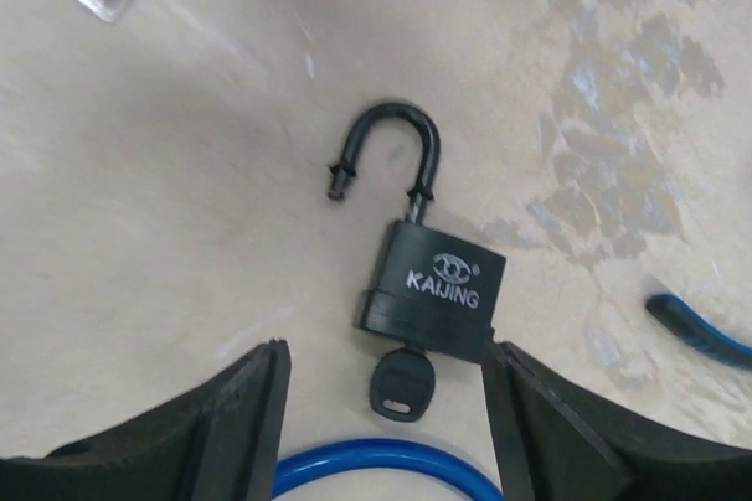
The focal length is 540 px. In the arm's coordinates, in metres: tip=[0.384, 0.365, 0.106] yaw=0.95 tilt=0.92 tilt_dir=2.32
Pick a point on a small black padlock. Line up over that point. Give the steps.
Small black padlock: pixel (429, 298)
Going straight down, the gripper lands at: (334, 360)
Offset right in the image ≈ 0.034 m
Offset up in the image ≈ 0.025 m
Image right, in the arm's axes = (cos(yaw), sin(yaw)) = (cos(0.95), sin(0.95)) = (0.582, 0.813)
Image up, in the arm's axes = (-sin(yaw), cos(yaw)) = (-0.813, 0.582)
Move = offset right × image right + offset up × image up = 0.034 × (0.582, 0.813) + 0.025 × (-0.813, 0.582) = (-0.001, 0.042) m
New position = tip + move = (0.384, 0.365) + (-0.001, 0.042) = (0.383, 0.407) m
Distance to move = √((-0.001)² + 0.042²) = 0.042 m
Already lined up (within 0.02 m)? 0.042 ≥ 0.02, so no
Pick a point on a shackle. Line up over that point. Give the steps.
Shackle: pixel (382, 112)
Going straight down, the gripper lands at: (334, 360)
Offset right in the image ≈ 0.018 m
Offset up in the image ≈ 0.107 m
Image right, in the arm's axes = (cos(yaw), sin(yaw)) = (cos(0.95), sin(0.95)) = (0.582, 0.813)
Image up, in the arm's axes = (-sin(yaw), cos(yaw)) = (-0.813, 0.582)
Move = offset right × image right + offset up × image up = 0.018 × (0.582, 0.813) + 0.107 × (-0.813, 0.582) = (-0.077, 0.077) m
New position = tip + move = (0.384, 0.365) + (-0.077, 0.077) = (0.307, 0.442) m
Distance to move = √((-0.077)² + 0.077²) = 0.109 m
Already lined up (within 0.02 m)? 0.109 ≥ 0.02, so no
